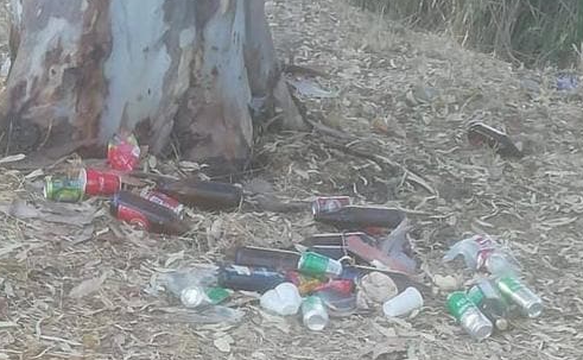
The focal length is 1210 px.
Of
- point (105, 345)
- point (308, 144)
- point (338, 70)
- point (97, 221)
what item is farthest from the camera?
point (338, 70)

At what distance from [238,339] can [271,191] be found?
942 millimetres

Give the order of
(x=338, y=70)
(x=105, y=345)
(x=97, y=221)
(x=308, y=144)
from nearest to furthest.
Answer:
(x=105, y=345)
(x=97, y=221)
(x=308, y=144)
(x=338, y=70)

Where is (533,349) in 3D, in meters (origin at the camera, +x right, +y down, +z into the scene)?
(0.65, 0.46, 3.28)

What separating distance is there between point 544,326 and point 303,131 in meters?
1.37

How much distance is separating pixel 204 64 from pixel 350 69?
1.48 metres

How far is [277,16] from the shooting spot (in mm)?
6146

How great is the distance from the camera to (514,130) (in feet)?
16.0

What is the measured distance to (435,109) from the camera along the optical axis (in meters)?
5.00

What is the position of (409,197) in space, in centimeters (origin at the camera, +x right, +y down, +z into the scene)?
(40, 6, 413)

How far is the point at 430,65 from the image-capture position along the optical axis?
18.2 feet

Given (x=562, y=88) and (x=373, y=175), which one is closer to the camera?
(x=373, y=175)

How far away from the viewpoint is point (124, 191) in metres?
3.75

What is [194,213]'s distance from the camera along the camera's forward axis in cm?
381

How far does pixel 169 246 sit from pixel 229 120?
2.20 feet

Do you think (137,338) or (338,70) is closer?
(137,338)

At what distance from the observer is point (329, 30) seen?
601 centimetres

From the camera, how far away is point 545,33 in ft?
21.3

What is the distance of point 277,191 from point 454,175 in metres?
0.70

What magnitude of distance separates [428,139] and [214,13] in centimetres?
111

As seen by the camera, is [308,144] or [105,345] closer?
[105,345]

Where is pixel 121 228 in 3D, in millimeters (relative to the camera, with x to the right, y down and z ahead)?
(-514, 147, 3661)

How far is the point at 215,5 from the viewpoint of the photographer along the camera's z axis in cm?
400
